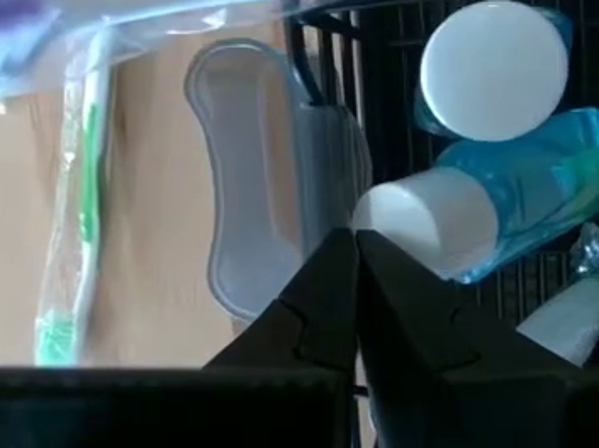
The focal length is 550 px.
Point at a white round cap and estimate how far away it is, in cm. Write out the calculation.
Pixel: (494, 58)
Edge pixels: (421, 70), (567, 70)
Apparent size = 567 − 421 = 146 px
Real size ≈ 2.3 cm
Depth = focal length × real size / apparent size = 550 × 2.3 / 146 = 8.7 cm
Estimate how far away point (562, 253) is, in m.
0.172
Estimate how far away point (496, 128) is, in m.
0.091
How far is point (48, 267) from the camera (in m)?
0.248
